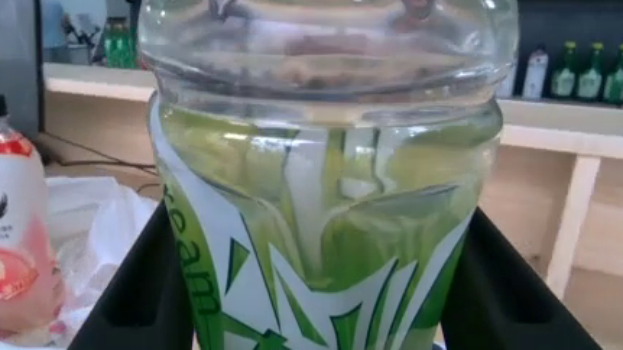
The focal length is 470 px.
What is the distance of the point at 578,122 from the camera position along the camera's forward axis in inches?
18.53

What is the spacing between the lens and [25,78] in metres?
0.666

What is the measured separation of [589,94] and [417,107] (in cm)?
197.7

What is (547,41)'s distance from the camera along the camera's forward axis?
6.185 ft

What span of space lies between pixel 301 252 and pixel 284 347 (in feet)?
0.068

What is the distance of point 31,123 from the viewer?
0.673m

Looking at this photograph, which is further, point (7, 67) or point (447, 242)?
point (7, 67)

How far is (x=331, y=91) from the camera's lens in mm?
74

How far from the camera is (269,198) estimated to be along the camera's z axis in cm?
7.4

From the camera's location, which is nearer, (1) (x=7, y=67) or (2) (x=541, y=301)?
(2) (x=541, y=301)

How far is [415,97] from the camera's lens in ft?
0.251

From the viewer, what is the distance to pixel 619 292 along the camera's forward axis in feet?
1.661

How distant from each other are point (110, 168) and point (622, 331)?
712 millimetres

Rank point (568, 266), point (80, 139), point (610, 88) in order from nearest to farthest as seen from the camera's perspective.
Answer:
point (568, 266), point (80, 139), point (610, 88)

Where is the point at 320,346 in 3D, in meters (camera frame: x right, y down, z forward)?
(0.001, 0.031, 0.084)

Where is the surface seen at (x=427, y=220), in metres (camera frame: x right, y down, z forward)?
(0.019, 0.008, 0.079)

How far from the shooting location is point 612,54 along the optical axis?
1.829m

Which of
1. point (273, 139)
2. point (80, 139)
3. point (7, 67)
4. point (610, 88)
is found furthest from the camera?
point (610, 88)

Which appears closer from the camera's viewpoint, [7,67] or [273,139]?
[273,139]

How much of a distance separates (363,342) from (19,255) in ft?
1.313

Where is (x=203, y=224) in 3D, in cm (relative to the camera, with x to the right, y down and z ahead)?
(-1.8, 0.9, 7.9)

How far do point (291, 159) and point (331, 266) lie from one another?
2.0 cm

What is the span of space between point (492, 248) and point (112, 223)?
1.427ft
